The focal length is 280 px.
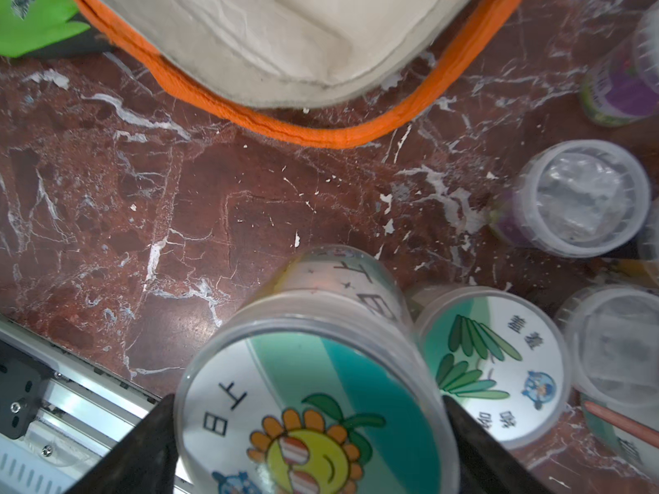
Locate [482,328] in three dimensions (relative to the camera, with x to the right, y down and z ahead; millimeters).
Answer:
(86, 43, 165)

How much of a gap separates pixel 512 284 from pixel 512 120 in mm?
132

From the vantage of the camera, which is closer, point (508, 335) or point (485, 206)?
point (508, 335)

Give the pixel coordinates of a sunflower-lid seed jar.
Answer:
(346,283)

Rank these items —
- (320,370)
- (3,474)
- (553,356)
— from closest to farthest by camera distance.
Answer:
(320,370)
(553,356)
(3,474)

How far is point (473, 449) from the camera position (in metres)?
0.073

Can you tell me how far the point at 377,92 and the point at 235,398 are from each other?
26.0cm

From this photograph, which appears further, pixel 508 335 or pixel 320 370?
pixel 508 335

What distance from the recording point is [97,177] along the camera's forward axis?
26.0 cm

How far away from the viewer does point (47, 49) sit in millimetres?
249

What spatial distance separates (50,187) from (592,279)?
513 millimetres

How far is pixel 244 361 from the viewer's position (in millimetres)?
76

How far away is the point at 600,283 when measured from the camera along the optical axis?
25.2 centimetres

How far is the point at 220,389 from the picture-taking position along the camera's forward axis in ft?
0.257

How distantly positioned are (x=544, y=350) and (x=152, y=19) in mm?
247

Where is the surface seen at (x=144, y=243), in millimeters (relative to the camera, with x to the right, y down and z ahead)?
(-183, -3, 257)

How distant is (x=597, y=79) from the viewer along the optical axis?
240mm

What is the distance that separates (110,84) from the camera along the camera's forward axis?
0.861 feet
